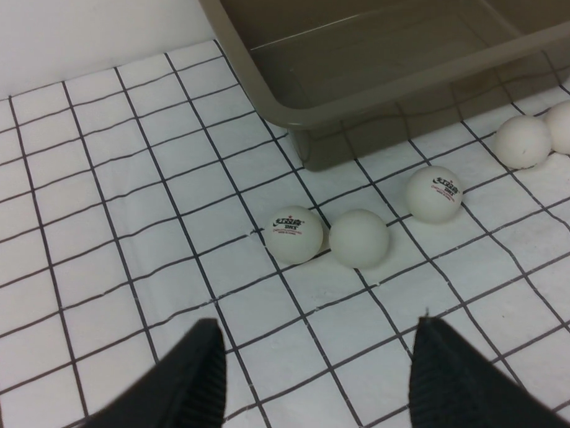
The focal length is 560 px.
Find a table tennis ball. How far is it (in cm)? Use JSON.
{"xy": [360, 236], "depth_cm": 35.6}
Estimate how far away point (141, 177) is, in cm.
44.0
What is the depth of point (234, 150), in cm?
45.2
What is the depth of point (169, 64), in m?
0.520
